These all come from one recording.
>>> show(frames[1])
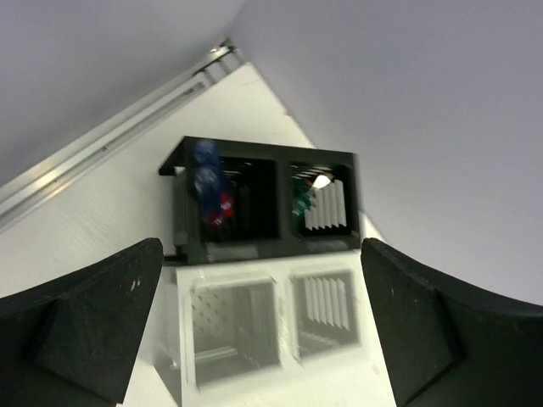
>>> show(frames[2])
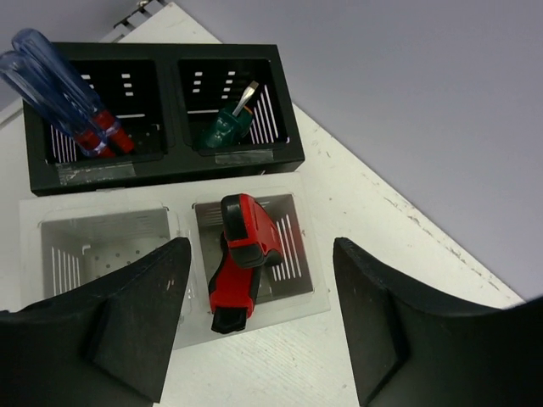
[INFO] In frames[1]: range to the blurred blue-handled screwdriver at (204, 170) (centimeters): 26.0
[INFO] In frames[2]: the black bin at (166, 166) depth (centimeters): 23.0
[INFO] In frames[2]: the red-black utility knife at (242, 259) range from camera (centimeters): 19.2
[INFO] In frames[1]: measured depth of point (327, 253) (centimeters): 33.1
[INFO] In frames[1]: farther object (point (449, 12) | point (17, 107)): point (449, 12)
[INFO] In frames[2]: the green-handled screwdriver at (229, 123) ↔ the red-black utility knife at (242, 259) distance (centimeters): 14.7
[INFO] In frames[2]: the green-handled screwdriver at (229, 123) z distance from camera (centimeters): 29.3
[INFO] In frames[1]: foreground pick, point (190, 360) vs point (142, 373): point (190, 360)
